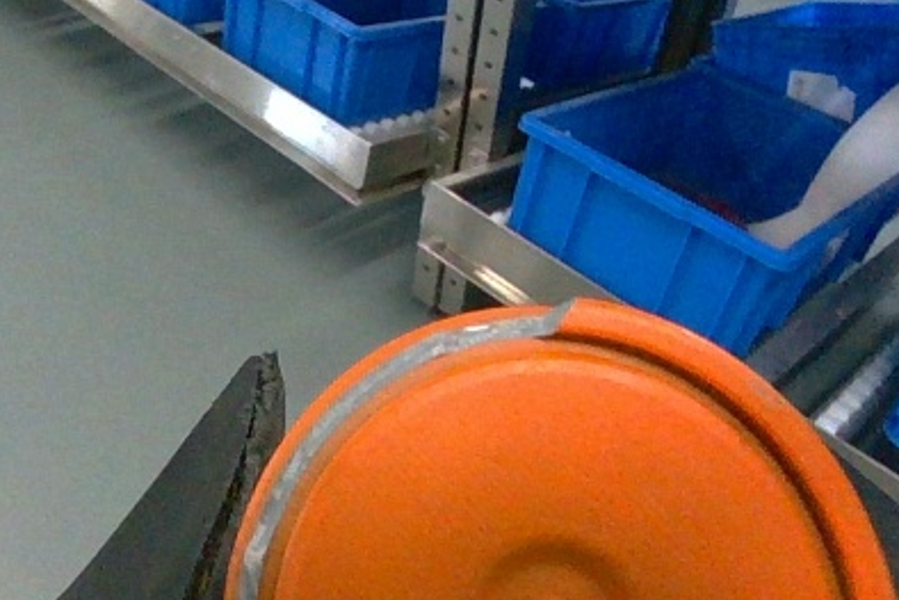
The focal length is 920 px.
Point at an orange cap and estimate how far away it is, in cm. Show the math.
Pixel: (562, 541)
Edges: (240, 528), (872, 528)
Size in pixels = 872 - 240 = 632 px
Actual size ≈ 4.6 cm
Depth = focal length * actual size / size in pixels = 920 * 4.6 / 632 = 6.7 cm
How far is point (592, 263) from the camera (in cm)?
111.4
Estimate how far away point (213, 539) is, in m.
0.07
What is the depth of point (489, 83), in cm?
128.3
